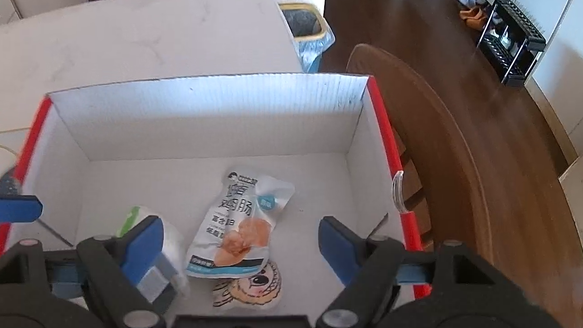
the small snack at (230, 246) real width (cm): 6.0
